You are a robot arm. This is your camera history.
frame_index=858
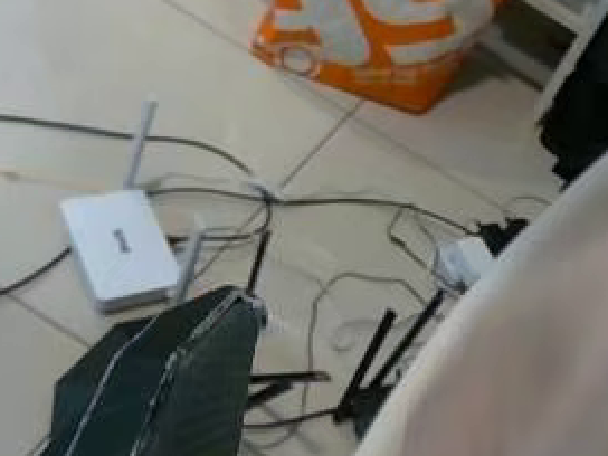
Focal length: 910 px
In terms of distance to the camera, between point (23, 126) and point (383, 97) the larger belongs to point (383, 97).
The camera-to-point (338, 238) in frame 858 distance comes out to 124 centimeters.
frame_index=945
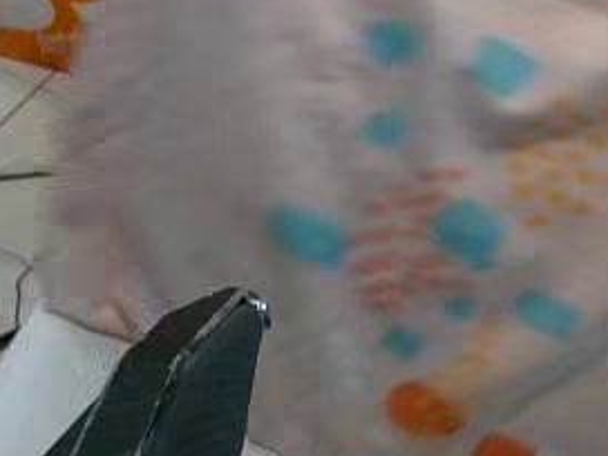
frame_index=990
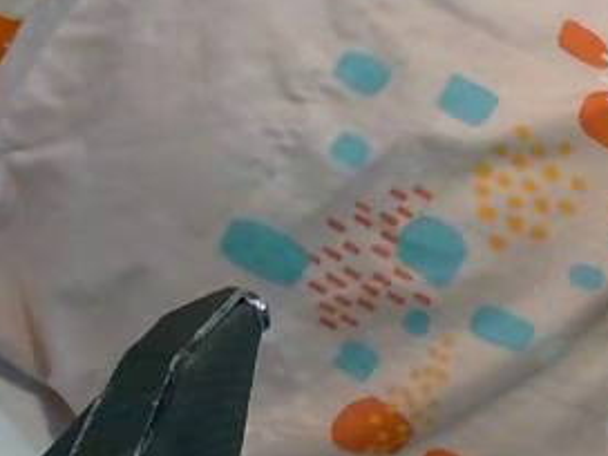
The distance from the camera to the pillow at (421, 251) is 39 centimeters.
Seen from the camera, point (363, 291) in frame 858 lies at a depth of 119 centimeters.
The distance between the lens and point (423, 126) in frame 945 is 39 centimeters.
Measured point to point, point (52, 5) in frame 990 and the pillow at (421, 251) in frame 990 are 23 centimeters apart.
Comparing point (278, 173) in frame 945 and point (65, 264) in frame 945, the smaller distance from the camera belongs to point (278, 173) in frame 945.
